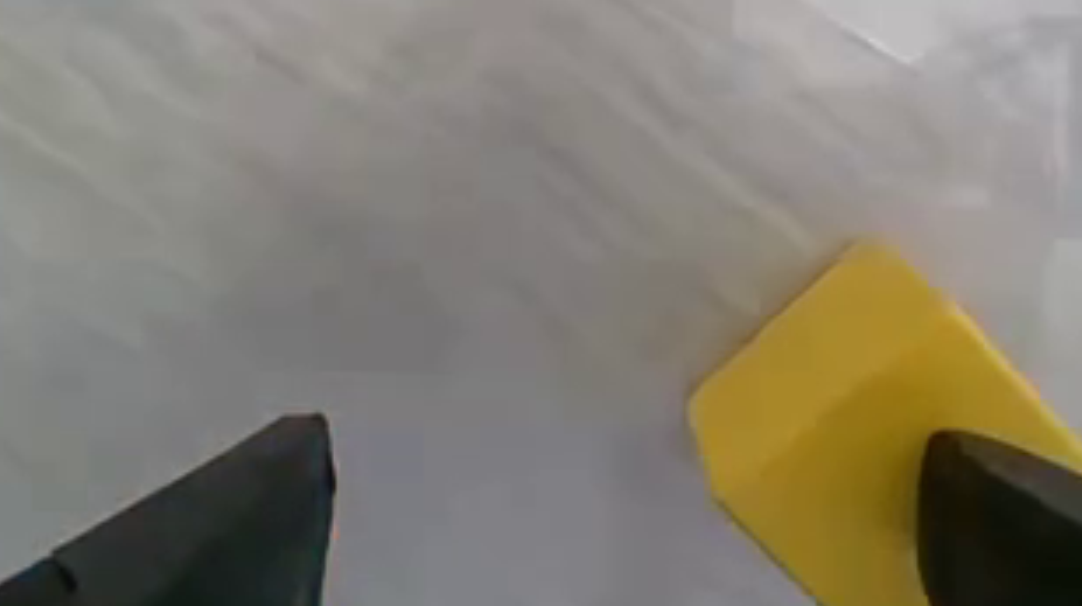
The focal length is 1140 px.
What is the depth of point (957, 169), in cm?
12.9
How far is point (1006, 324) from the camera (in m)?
0.13
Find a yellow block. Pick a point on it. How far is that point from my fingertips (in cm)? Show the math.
Where the fingertips would meet: pixel (642, 472), depth: about 10.9 cm
Yellow block: pixel (870, 478), depth: about 10.8 cm
Ahead = object depth - fingertip depth = 10.8 - 10.9 = -0.1 cm
Right of the fingertips: about 2.2 cm
Down from the fingertips: about 0.0 cm
Total distance = sqrt(ahead^2 + right^2 + down^2) = sqrt((-0.1)^2 + 2.2^2 + 0.0^2) = 2.2 cm
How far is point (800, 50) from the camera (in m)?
0.13
